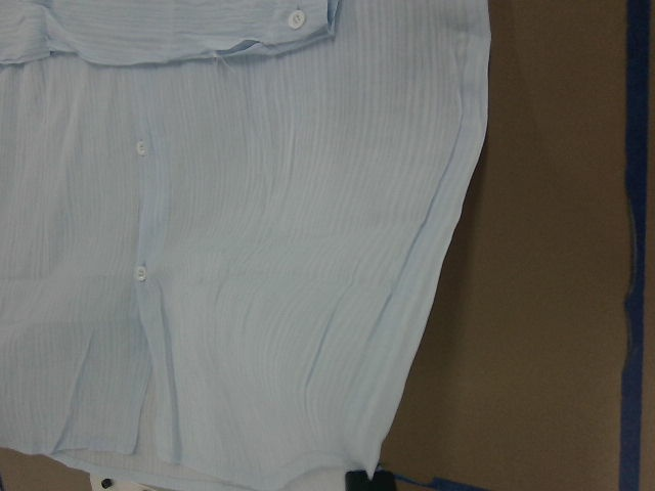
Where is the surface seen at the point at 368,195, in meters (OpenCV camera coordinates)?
(0.027, -0.033, 0.318)

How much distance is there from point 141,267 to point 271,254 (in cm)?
15.1

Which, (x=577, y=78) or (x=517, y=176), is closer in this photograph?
(x=577, y=78)

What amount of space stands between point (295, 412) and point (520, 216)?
17.5 centimetres

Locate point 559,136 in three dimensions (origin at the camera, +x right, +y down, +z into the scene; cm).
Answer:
(12.6, -5.9, 25.9)

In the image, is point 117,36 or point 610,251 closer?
point 610,251

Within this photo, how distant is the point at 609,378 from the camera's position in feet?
0.885

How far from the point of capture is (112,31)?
0.405 metres

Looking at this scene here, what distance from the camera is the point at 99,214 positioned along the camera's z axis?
46.0 cm

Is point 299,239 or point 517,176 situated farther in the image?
point 299,239

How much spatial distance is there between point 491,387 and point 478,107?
0.573 ft

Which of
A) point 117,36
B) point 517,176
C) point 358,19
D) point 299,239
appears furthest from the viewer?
point 117,36

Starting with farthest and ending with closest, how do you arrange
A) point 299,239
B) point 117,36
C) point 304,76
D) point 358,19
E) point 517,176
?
point 117,36 → point 299,239 → point 304,76 → point 358,19 → point 517,176

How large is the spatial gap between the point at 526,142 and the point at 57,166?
0.441 metres

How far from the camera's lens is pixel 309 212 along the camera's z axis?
342 millimetres

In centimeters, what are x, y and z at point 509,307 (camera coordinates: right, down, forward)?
(11.0, 3.9, 28.9)

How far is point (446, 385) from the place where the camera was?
0.319 metres

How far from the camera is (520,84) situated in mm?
263

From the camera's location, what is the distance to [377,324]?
0.240 metres

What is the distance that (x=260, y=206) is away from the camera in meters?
0.364

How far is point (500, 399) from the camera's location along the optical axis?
303 millimetres

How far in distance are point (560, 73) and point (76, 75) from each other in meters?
0.411

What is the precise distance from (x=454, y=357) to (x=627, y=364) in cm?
9.7
